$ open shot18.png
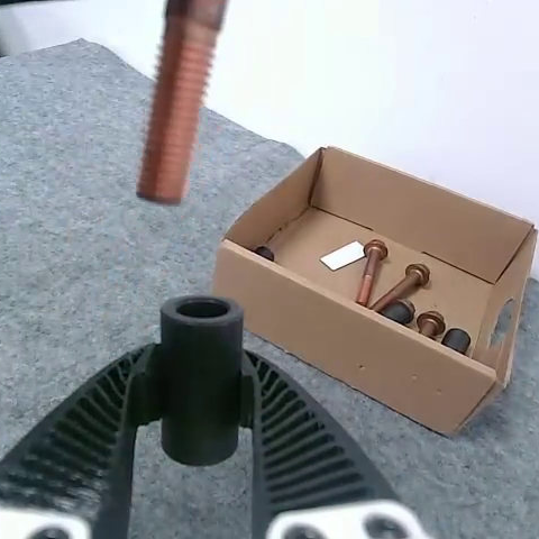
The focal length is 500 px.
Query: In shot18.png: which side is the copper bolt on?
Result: right
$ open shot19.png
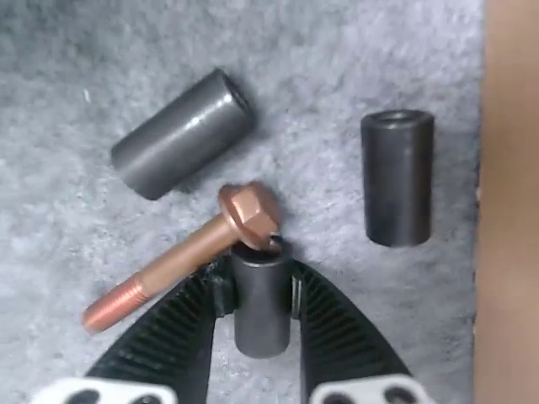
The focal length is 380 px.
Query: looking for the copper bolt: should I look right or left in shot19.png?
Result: left
